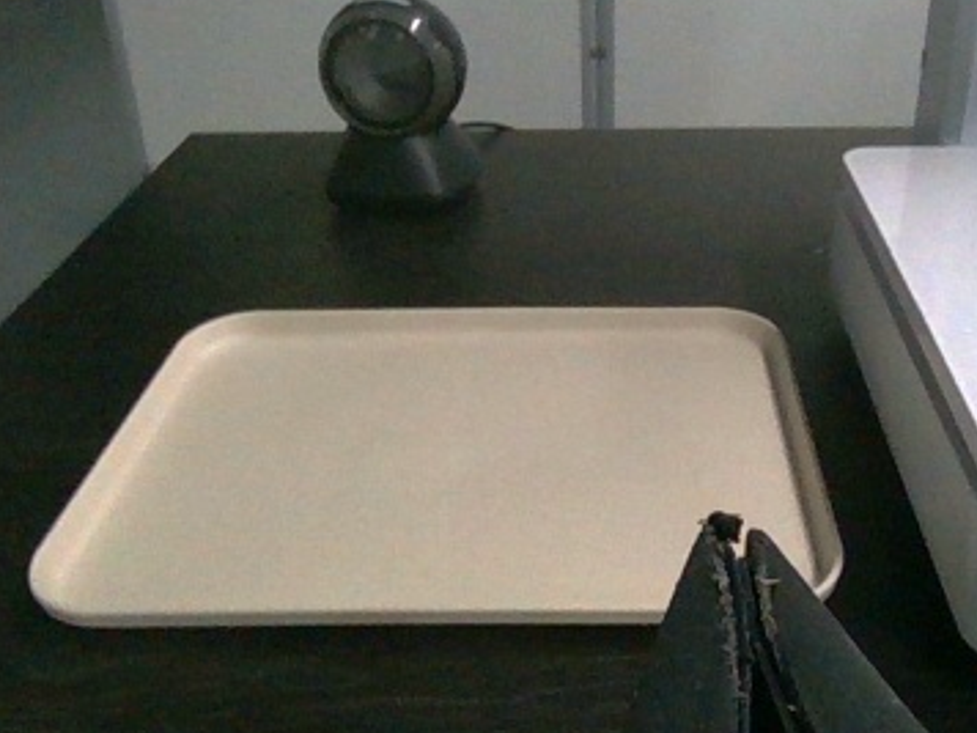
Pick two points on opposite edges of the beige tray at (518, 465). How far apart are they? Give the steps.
Real size ≈ 30.2 cm
Endpoints: (93, 468), (815, 463)
Apparent size = √((815 − 93)² + (468 − 463)²) = 722 px
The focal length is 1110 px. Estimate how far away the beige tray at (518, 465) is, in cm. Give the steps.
Depth = focal length × real size ÷ apparent size = 1110 × 30.2 ÷ 722 = 46.4 cm
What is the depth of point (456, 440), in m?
0.49
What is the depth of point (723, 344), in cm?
55.8
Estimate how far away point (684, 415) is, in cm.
50.4
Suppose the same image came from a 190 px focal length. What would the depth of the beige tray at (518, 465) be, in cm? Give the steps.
Depth = focal length × real size ÷ apparent size = 190 × 30.2 ÷ 722 = 7.9 cm
